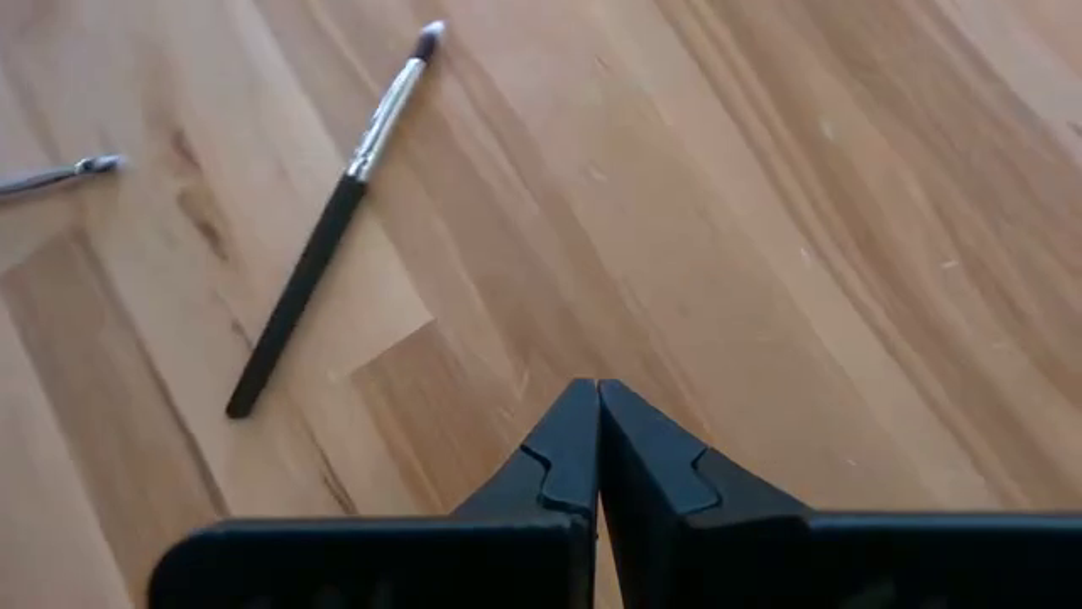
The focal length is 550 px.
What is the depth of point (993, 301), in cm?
13.5
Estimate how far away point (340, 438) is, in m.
0.162
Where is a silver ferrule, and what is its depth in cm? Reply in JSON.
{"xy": [384, 117], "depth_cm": 16.5}
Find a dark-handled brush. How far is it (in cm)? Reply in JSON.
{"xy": [347, 195], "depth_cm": 16.5}
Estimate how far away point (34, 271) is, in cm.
18.9
